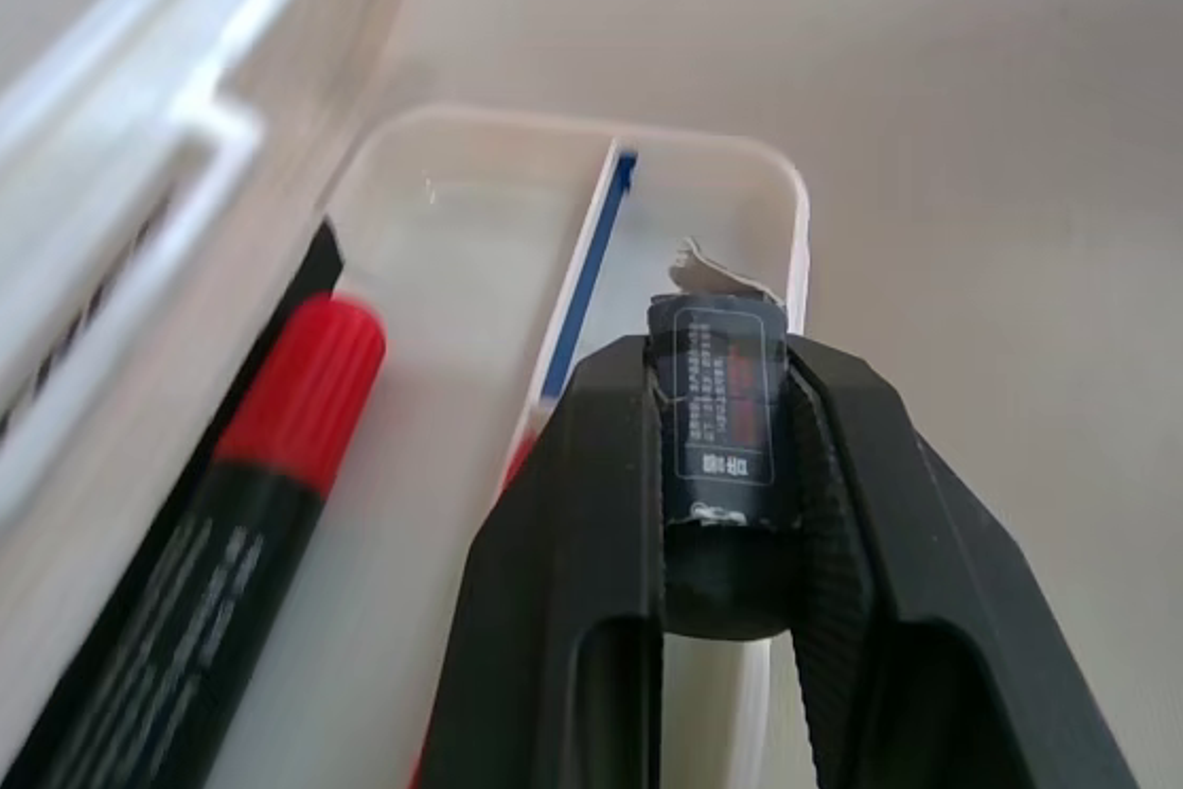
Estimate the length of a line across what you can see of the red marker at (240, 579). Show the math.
Actual span ≈ 1.9 cm
Opposite edges: (171, 545), (281, 600)
Span in the image = √((281 - 171)² + (600 - 545)²) = 123 px
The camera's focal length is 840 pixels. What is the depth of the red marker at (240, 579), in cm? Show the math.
Distance from the camera = focal length · actual span / span in the image = 840 · 1.9 / 123 = 13.0 cm
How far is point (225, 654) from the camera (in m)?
0.124
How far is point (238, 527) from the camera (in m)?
0.130
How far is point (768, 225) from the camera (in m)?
0.186
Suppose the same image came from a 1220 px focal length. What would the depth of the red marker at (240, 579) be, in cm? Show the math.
Distance from the camera = focal length · actual span / span in the image = 1220 · 1.9 / 123 = 18.8 cm
